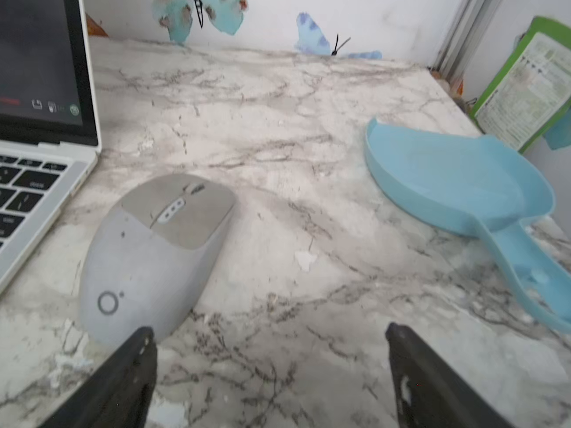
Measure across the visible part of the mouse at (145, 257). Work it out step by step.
Actual size ≈ 6.4 cm
Edge pixels: (94, 236), (206, 282)
Size in pixels = √((206 - 94)² + (282 - 236)²) = 121 px
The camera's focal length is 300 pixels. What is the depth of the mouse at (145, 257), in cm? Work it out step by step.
Depth = focal length · actual size / size in pixels = 300 · 6.4 / 121 = 15.9 cm
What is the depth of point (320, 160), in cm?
26.7
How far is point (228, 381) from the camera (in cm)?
14.5
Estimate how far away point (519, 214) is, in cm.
21.8
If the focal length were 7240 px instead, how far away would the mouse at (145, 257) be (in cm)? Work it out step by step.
Depth = focal length · actual size / size in pixels = 7240 · 6.4 / 121 = 382.9 cm
